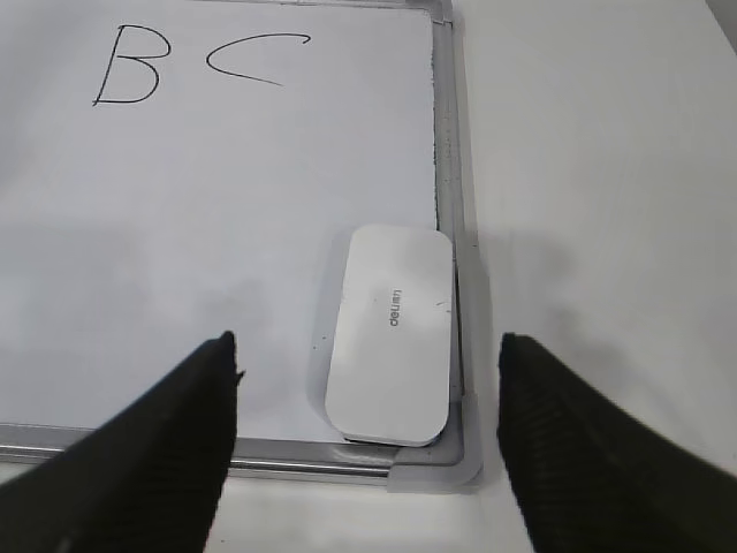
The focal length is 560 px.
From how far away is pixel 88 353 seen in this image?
0.32 m

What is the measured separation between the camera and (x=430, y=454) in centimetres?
28.5

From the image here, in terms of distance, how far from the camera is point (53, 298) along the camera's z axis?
0.34 meters

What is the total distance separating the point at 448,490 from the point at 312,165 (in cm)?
24.0

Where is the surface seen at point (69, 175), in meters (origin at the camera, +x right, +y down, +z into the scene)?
(-0.215, -0.057, 0.406)

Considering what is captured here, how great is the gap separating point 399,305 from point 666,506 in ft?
0.80

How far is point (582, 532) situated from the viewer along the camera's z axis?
0.266ft

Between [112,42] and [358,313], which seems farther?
[112,42]

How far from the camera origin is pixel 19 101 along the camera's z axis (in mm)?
455

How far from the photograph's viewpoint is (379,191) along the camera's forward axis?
40.1 cm

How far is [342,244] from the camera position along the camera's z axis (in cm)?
37.4

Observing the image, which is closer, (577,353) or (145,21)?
(577,353)

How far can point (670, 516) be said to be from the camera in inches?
2.44

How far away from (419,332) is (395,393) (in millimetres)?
35

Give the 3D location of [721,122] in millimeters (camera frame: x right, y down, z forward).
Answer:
(286, -109, 466)

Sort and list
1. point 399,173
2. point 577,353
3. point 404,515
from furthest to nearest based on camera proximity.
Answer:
point 399,173 > point 577,353 > point 404,515

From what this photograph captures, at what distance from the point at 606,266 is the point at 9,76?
1.620 ft
